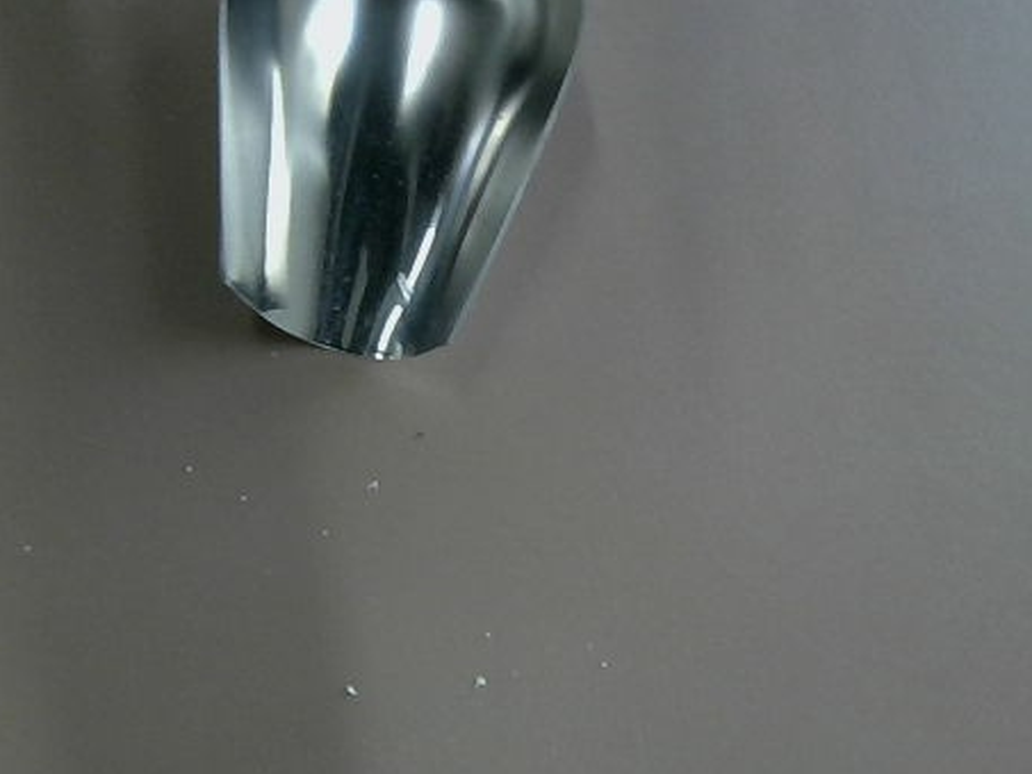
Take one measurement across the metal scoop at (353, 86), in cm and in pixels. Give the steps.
Physical size ≈ 9.4 cm
Edges: (219, 86), (561, 86)
Size in the image = 561 - 219 = 342 px
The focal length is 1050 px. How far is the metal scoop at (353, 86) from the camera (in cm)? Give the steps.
Distance from the camera = focal length × physical size / size in the image = 1050 × 9.4 / 342 = 28.9 cm
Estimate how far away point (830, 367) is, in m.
0.322
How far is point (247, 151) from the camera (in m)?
0.289
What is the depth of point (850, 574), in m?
0.322
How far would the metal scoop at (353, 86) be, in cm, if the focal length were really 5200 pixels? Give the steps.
Distance from the camera = focal length × physical size / size in the image = 5200 × 9.4 / 342 = 142.9 cm
